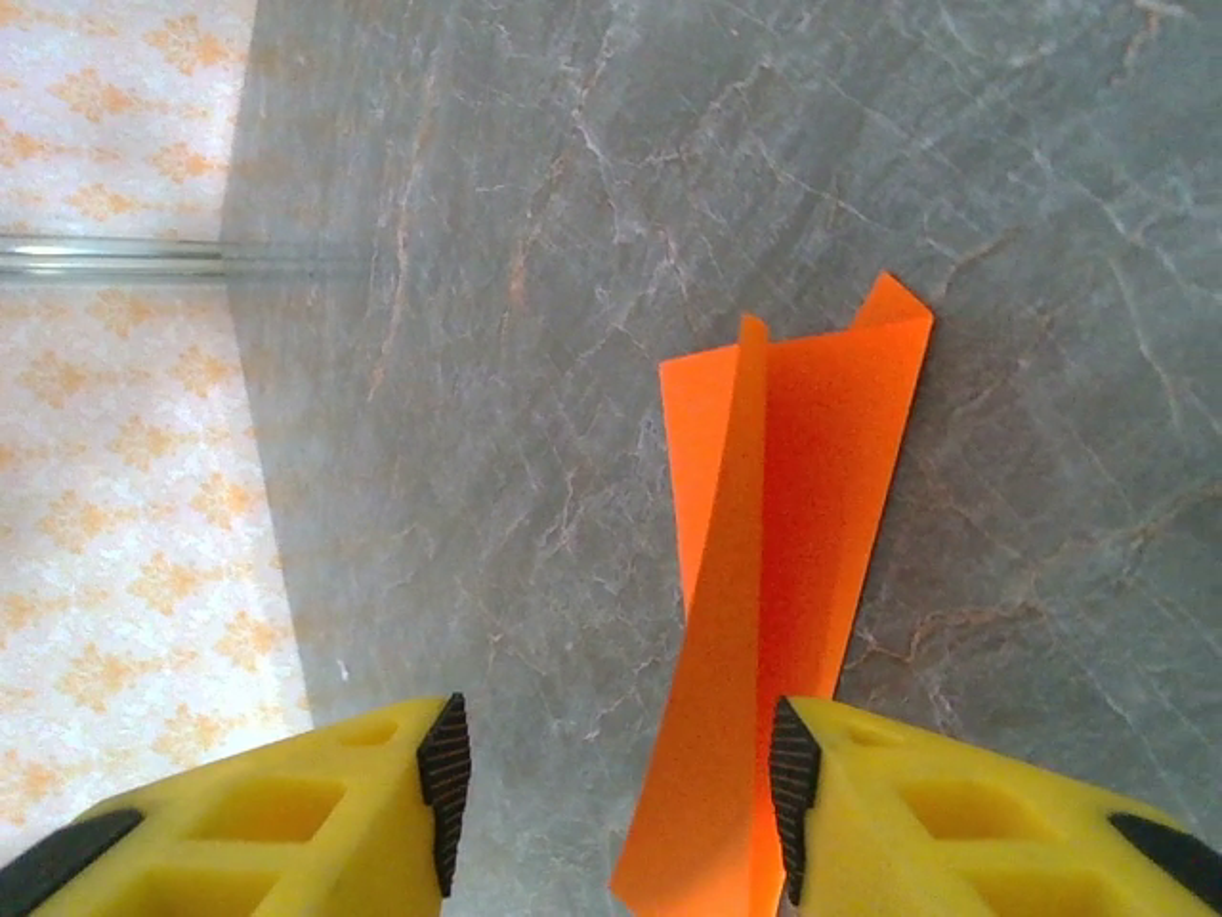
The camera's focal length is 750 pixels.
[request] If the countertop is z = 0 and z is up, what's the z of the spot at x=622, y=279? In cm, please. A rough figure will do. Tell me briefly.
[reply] Its height is 0 cm.
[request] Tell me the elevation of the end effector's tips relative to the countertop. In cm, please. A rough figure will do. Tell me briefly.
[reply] The drop is 8 cm.
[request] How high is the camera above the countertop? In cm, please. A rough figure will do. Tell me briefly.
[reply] The camera is at 13 cm.
